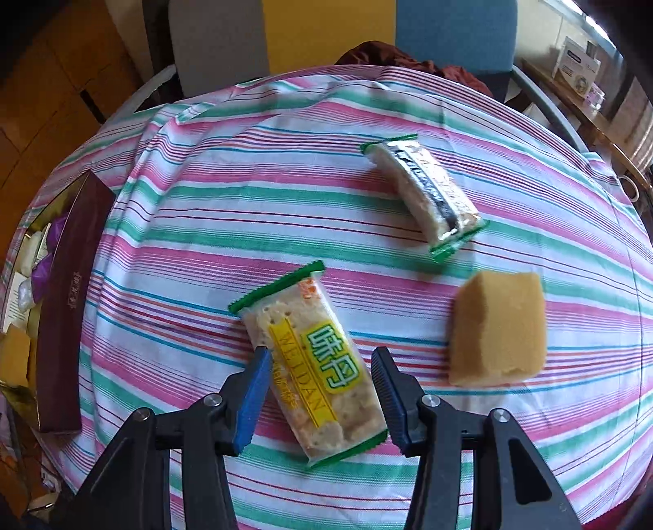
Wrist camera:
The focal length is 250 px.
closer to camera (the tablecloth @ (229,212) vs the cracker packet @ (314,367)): cracker packet
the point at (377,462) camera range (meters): 0.116
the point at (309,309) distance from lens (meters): 0.131
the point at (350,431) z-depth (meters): 0.109
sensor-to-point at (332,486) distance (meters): 0.111
